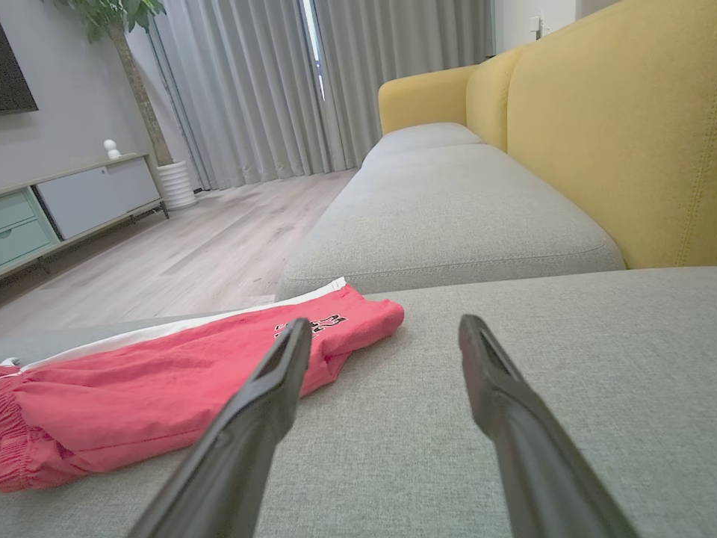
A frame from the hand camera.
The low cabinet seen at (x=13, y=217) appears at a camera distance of 1.87 metres.
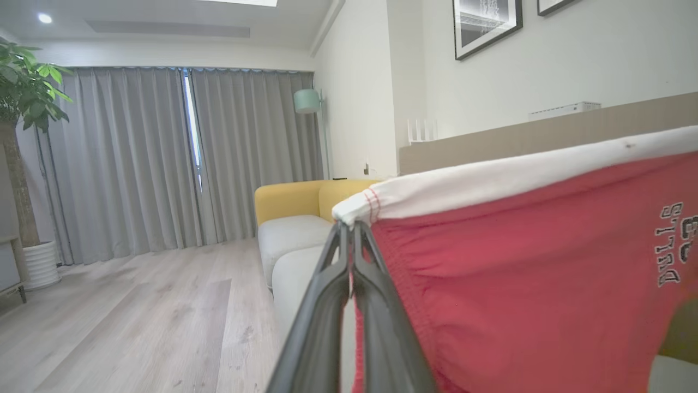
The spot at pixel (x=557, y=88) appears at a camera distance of 1.09 metres.
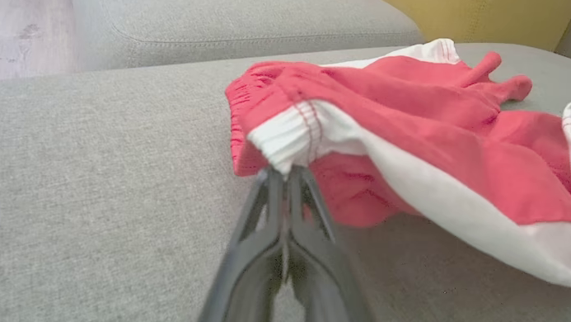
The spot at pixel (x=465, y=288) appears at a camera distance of 0.20 metres.
